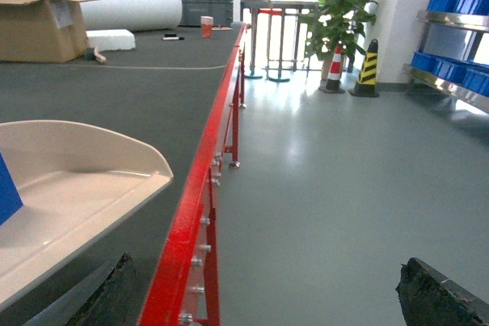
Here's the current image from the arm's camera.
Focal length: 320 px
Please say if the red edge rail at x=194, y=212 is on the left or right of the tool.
To bring the tool in line with the red edge rail at x=194, y=212, nudge it left.
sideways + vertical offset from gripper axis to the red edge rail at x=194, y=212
To line the gripper up with the red edge rail at x=194, y=212 in its own frame, it should move 2.9 inches left and 7.0 inches down.
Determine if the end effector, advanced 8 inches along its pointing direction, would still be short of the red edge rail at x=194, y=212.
Yes
